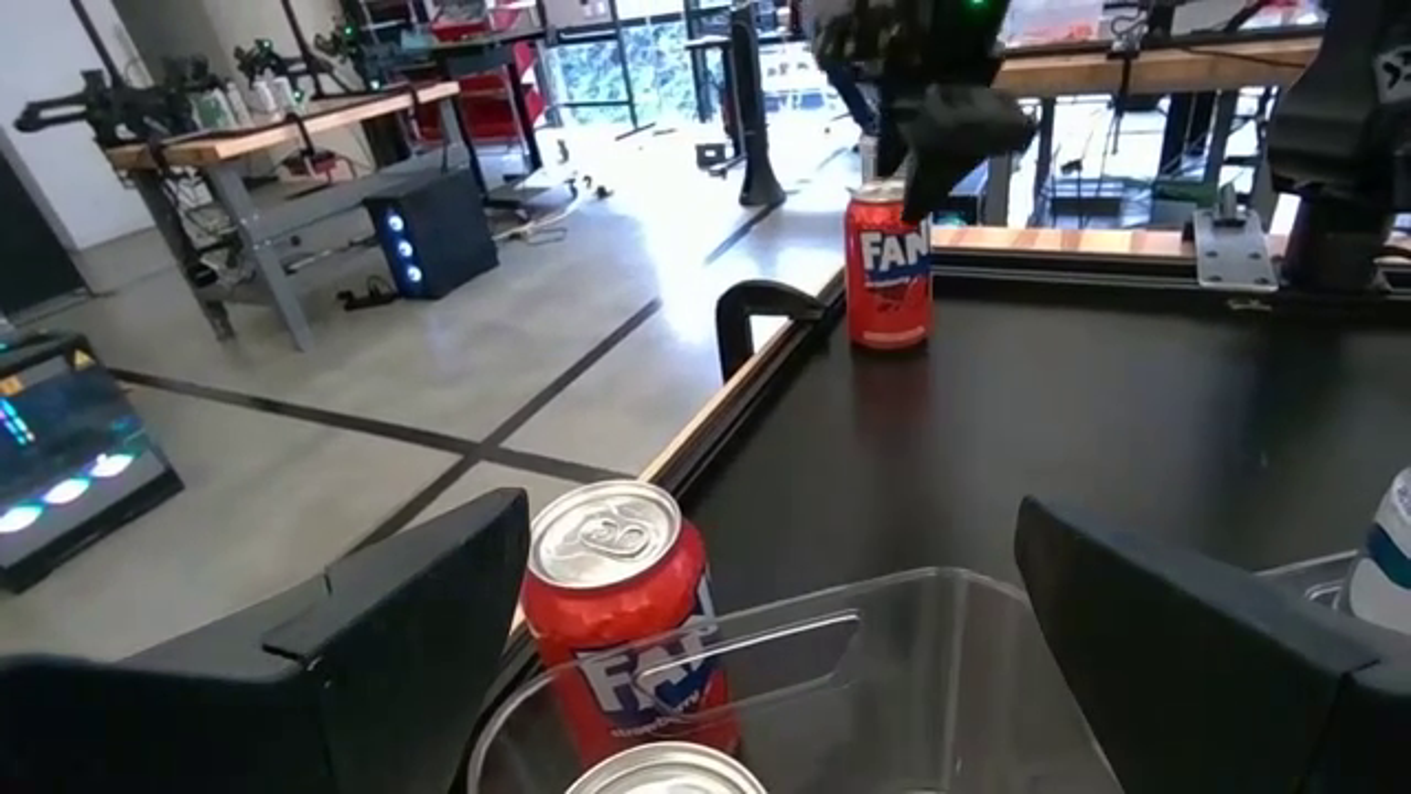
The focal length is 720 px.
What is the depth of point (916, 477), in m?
0.440
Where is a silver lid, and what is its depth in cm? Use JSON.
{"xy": [605, 530], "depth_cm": 24.5}
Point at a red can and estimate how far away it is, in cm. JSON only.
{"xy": [620, 574], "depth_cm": 22.6}
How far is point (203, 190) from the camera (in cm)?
304.1
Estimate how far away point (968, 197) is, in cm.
194.0
